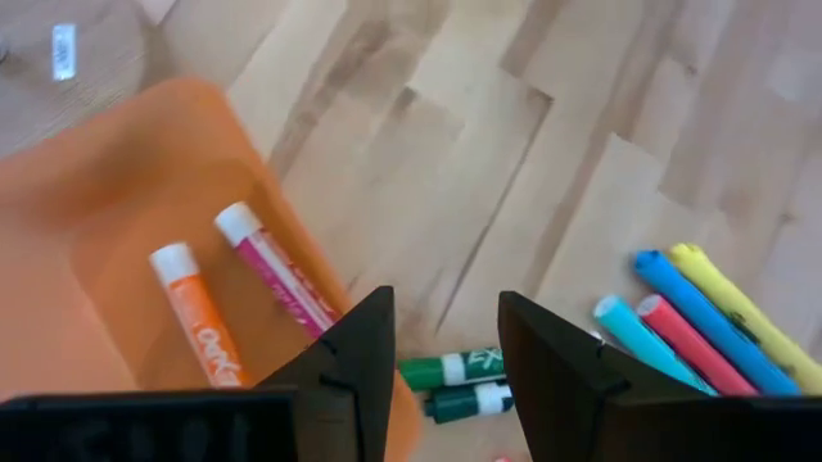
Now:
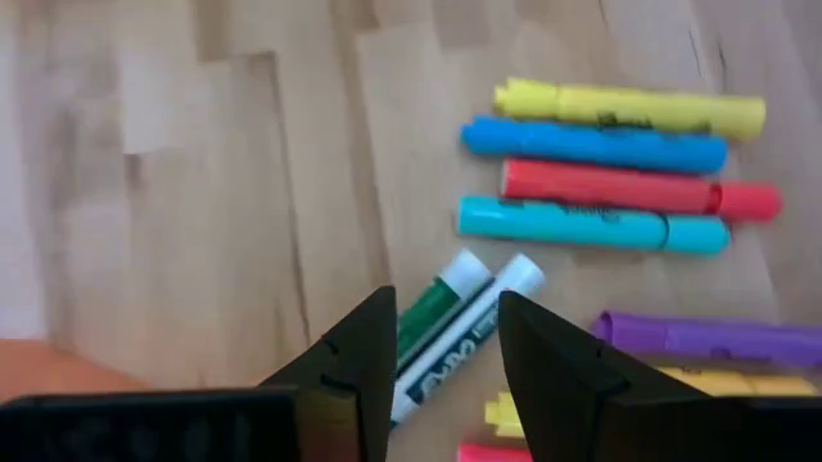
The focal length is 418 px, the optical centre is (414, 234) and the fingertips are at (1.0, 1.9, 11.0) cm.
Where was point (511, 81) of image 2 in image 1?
[696, 249]
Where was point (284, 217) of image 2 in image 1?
[487, 215]
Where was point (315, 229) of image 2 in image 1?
[501, 239]
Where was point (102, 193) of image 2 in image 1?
[370, 97]
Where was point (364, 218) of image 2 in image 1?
[538, 257]
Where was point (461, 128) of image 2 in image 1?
[639, 251]
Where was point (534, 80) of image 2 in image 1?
[707, 258]
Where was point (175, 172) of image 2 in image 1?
[432, 126]
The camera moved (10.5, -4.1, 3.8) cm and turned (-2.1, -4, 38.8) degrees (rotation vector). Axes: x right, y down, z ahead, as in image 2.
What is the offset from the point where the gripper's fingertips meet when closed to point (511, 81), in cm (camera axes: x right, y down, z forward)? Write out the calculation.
In image 1: (696, 249)
Lens distortion: small
Corrected for the turn = (696, 249) rotated by (2.1, 4, -38.8) degrees = (679, 35)
Disparity in x = 679 - 511 = 168 px
Pixels from centre = 679 - 414 = 265 px
Depth = (focal length * move right - pixels from centre * move ahead) / disparity = (418 * 10.5 - 265 * 3.8) / 168 = (4389 - 1007) / 168 = 3382 / 168 = 20.1 cm
Right of the camera = (x - centre x) * depth / focal length = (511 - 414) * 20.1 / 418 = 4.7 cm
Down from the camera = (y - centre y) * depth / focal length = (81 - 234) * 20.1 / 418 = -7.4 cm
From the fingertips = (right, down, depth) - fingertips = (4.7, -7.4, 20.1) - (1.0, 1.9, 11.0) = (3.7, -9.3, 9.1) cm
Between the fingers? no
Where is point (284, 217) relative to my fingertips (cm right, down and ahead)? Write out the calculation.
In image 1: (487, 215)
Lens distortion: small
Corrected for the turn = (487, 215) rotated by (2.1, 4, -38.8) degrees = (482, 148)
Disparity in x = 482 - 284 = 198 px
Pixels from centre = 482 - 414 = 68 px
Depth = (focal length * move right - pixels from centre * move ahead) / disparity = (418 * 10.5 - 68 * 3.8) / 198 = (4389 - 258.4) / 198 = 4130.6 / 198 = 20.9 cm
Right of the camera = (x - centre x) * depth / focal length = (284 - 414) * 20.9 / 418 = -6.5 cm
Down from the camera = (y - centre y) * depth / focal length = (217 - 234) * 20.9 / 418 = -0.8 cm
From the fingertips = (right, down, depth) - fingertips = (-6.5, -0.8, 20.9) - (1.0, 1.9, 11.0) = (-7.5, -2.7, 9.9) cm
Between the fingers? no
